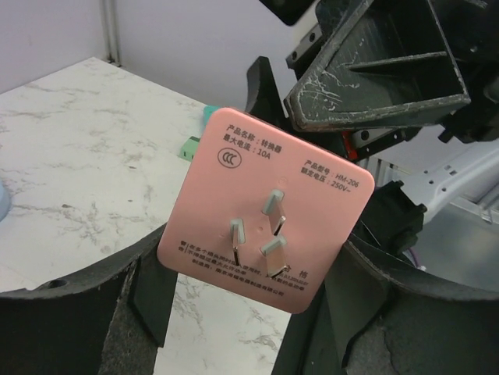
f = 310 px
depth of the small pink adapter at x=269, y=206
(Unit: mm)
102 millimetres

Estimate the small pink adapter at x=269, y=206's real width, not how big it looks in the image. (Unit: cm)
6.0 centimetres

